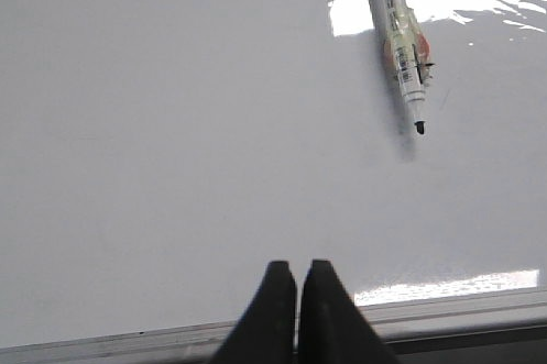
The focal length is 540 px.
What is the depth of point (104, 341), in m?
0.309
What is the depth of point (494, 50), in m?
0.367
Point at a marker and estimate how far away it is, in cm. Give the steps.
Position in the image: (406, 48)
Opposite edges: (384, 42), (420, 30)
Span in pixels = sqrt((420 - 384)^2 + (42 - 30)^2) = 38 px
Physical span ≈ 2.4 cm
Distance = focal length * physical span / span in pixels = 540 * 2.4 / 38 = 34.1 cm
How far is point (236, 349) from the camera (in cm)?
7.9
